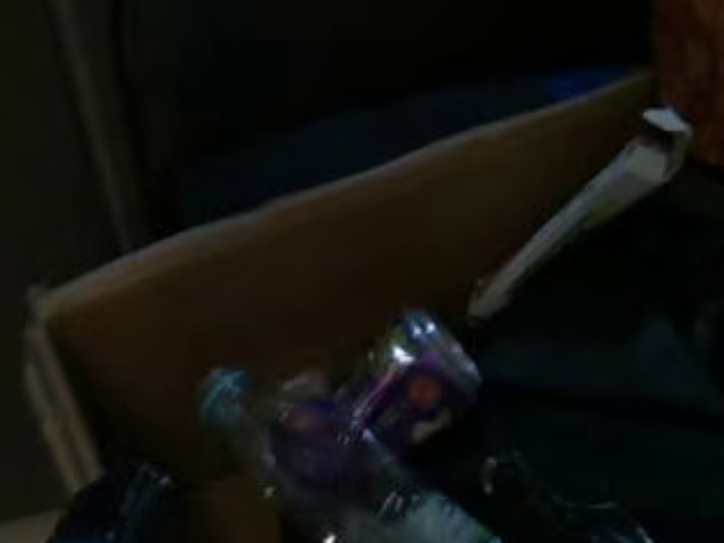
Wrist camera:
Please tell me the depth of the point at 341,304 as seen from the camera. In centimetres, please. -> 49.9 cm.
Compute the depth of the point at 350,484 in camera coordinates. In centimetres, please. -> 38.4 cm.
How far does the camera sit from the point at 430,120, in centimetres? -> 53.7 cm.
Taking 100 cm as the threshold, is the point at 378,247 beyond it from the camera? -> No.
